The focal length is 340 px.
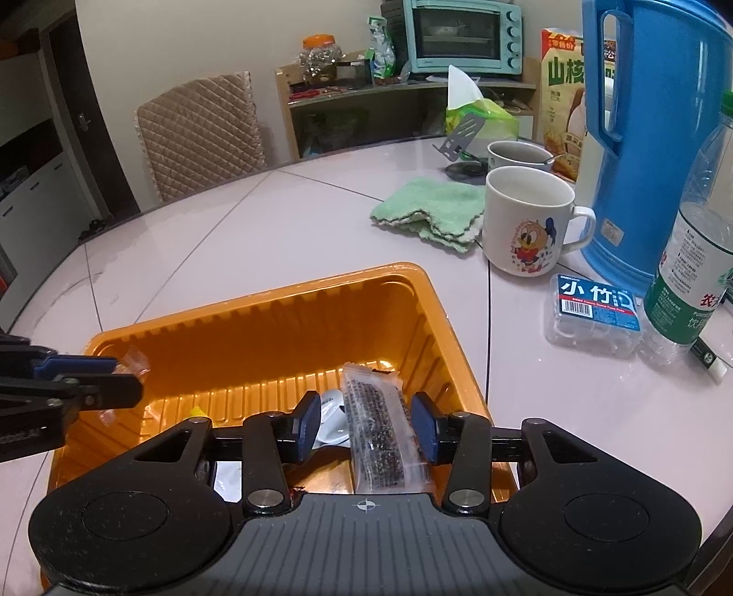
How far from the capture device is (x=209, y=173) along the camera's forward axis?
1.047 m

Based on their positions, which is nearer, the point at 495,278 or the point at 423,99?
the point at 495,278

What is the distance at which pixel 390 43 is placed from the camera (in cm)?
92.5

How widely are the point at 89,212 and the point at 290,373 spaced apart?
11.070 ft

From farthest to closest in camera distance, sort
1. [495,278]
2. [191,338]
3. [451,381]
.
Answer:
[495,278]
[191,338]
[451,381]

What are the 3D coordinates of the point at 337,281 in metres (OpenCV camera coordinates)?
(-0.019, -0.023, 0.226)

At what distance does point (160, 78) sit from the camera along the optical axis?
2.983 ft

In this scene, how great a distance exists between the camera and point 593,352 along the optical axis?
0.238 m

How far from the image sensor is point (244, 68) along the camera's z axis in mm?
1001

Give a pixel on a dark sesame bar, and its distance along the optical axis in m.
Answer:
(374, 436), 0.181 m

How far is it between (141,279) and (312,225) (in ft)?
0.804

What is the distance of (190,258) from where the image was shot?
0.402 metres

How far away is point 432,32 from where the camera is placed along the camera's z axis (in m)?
0.836

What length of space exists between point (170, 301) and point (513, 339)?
354 millimetres

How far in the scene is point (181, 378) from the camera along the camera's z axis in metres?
0.243

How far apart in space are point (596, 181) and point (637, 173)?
13.3 cm

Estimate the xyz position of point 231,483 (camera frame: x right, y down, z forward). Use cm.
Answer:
(-8.1, 10.0, 17.7)

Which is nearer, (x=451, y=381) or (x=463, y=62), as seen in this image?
(x=451, y=381)
